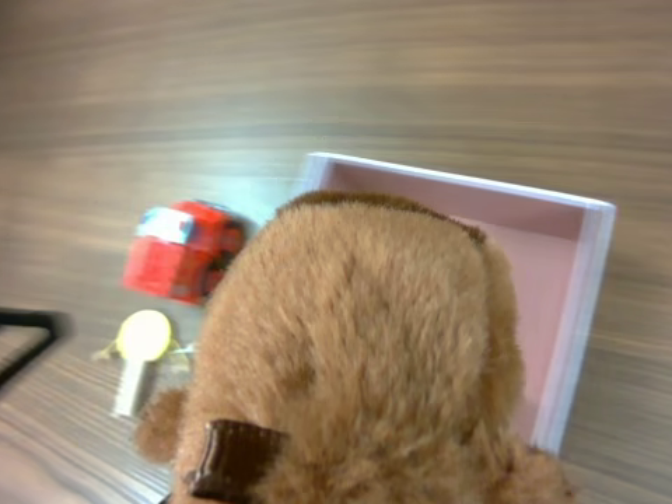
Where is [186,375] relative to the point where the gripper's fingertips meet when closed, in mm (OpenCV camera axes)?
(-144, 84, 341)

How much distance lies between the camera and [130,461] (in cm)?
43.9

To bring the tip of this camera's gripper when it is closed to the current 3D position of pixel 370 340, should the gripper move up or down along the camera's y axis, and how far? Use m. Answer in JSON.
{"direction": "up", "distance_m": 0.018}

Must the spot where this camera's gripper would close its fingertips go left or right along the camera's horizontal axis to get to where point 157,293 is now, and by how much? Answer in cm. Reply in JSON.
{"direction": "left", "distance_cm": 15.3}

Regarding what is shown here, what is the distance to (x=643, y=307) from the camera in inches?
12.47

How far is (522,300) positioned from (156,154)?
0.415 meters

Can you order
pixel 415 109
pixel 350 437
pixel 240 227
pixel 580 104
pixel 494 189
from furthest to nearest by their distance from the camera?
pixel 240 227
pixel 415 109
pixel 580 104
pixel 494 189
pixel 350 437

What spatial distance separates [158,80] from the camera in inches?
21.41

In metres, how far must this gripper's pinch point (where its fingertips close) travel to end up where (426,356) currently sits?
0.024

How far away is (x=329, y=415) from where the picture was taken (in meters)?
0.080

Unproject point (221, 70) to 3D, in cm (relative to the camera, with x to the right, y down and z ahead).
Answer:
(-12.8, -20.4, 51.0)

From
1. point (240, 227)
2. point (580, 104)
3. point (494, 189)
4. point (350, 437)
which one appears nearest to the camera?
point (350, 437)

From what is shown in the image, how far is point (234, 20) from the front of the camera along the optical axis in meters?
0.521

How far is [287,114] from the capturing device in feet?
1.525

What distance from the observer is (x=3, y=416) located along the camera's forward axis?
1.678 ft

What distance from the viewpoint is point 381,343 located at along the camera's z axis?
0.277 ft

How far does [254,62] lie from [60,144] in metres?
0.285

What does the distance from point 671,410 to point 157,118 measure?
55.6 centimetres

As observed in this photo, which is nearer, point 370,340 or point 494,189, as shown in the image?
point 370,340

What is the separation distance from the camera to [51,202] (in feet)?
1.848

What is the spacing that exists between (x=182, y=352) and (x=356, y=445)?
1.316 feet

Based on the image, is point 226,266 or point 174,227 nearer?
point 174,227

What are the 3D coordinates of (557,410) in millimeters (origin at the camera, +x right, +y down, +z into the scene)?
(126, 91, 256)

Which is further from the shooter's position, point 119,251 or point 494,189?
point 119,251

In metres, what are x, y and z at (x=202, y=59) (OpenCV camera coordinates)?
(-0.155, -0.223, 0.525)

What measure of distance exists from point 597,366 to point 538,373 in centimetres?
4.0

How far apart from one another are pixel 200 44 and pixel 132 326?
331 millimetres
